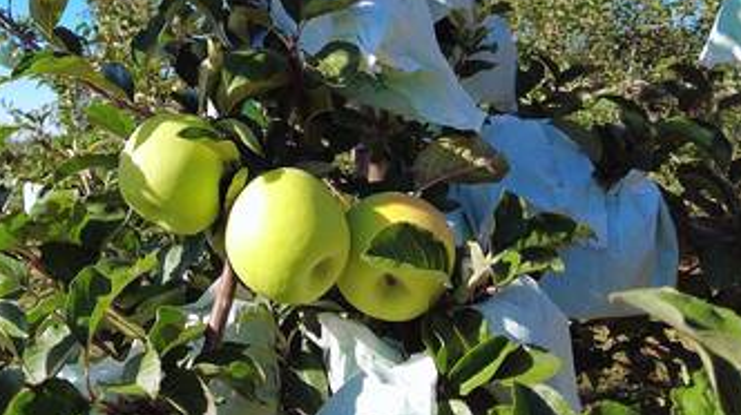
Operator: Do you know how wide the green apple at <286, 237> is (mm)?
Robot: 78mm
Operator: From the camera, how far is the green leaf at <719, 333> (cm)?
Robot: 47.7cm
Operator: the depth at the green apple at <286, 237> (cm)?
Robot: 66.7cm
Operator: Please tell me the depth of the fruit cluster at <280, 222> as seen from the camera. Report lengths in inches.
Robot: 26.3in
